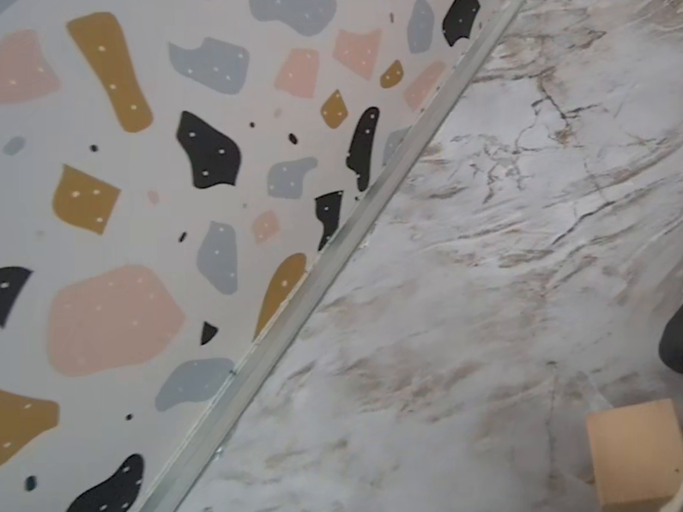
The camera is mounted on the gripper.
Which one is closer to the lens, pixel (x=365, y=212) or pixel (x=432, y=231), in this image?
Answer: pixel (x=432, y=231)
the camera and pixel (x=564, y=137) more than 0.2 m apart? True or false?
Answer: true
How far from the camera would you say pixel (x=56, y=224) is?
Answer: 0.304 m
